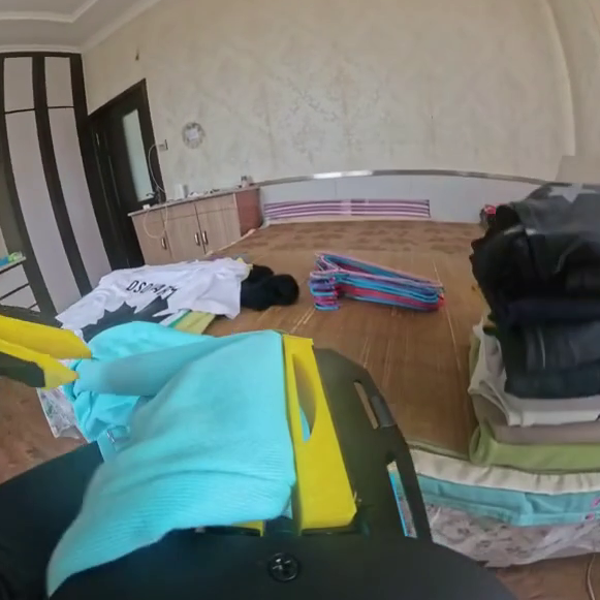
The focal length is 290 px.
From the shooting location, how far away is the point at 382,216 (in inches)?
94.70

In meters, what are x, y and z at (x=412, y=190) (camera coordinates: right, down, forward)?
(0.946, -0.938, 2.276)

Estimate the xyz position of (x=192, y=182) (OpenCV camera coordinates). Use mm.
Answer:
(-1136, -1299, 2887)

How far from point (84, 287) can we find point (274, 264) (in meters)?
3.139

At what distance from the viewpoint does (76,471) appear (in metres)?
0.300

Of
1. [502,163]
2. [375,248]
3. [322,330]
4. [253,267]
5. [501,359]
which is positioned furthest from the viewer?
[502,163]

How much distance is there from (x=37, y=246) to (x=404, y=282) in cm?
380.0

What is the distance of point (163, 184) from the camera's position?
3.003m

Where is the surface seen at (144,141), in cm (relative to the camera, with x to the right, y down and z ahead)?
(-179.0, -192.6, 286.9)

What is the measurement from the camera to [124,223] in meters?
3.386

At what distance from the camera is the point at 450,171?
210.9 centimetres

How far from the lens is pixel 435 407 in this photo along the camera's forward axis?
1.498 feet

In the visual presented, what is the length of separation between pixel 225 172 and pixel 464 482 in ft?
9.925

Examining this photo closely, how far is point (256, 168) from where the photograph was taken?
2.628 metres

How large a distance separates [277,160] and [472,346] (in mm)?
2484

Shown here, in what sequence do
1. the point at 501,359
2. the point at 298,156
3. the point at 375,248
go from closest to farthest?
the point at 501,359 → the point at 375,248 → the point at 298,156

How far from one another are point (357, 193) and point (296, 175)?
57.7 cm

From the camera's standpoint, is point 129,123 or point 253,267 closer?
point 253,267

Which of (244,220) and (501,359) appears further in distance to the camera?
(244,220)

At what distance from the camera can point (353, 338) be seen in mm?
696

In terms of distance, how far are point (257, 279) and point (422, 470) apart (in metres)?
0.787

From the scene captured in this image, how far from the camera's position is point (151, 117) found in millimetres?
2715

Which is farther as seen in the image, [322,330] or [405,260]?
[405,260]
